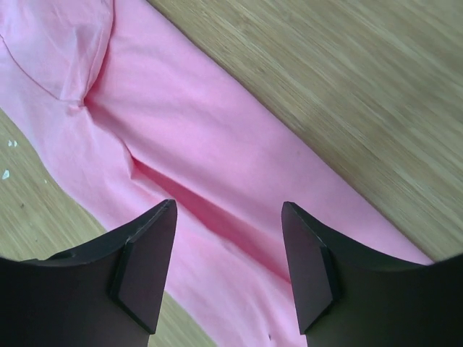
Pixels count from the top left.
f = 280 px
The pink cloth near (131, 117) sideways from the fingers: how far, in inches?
3.7 in to the left, roughly.
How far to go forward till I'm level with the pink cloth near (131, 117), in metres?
0.130 m forward.
